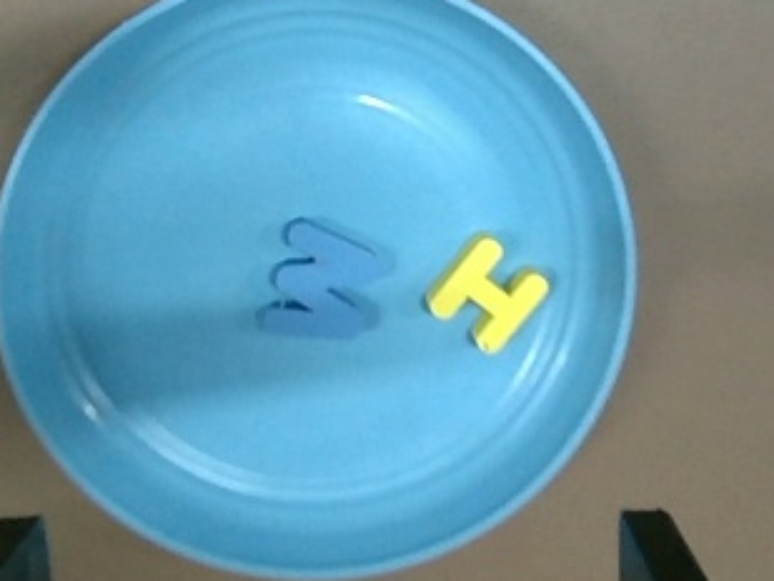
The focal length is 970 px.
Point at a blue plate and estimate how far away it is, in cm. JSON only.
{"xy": [249, 189], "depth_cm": 30.9}
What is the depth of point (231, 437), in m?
0.32
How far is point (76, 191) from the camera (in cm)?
29.8
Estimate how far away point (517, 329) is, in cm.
32.3
